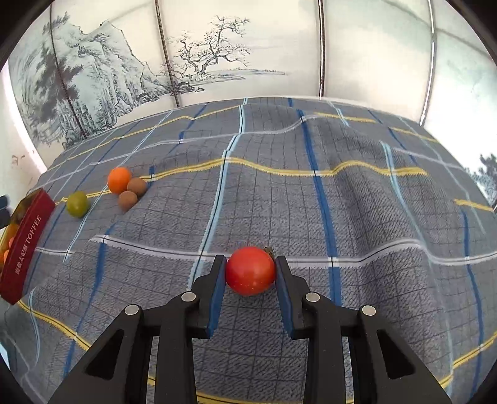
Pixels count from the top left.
Prompt: If y grows downward from the top of the photo, does the orange at pixel <118, 178> have a bigger y than the red tomato-like fruit at pixel <251, 271>?
Response: No

Prompt: A vertical line sweeps across the photo from right to left. Which does it reach last, the orange at pixel <118, 178> or the red tomato-like fruit at pixel <251, 271>?
Response: The orange

Prompt: Applying a synthetic depth-of-field filter focused right near the lens, which would lose less detail, the orange at pixel <118, 178> or the red tomato-like fruit at pixel <251, 271>?
Response: The red tomato-like fruit

Prompt: To move the orange at pixel <118, 178> off the picture by the shortest route, should it be slid left or right?
Response: Left

Prompt: Scanning the photo from top to bottom, which of the orange at pixel <118, 178> or the red tomato-like fruit at pixel <251, 271> would you reach first?
Response: The orange

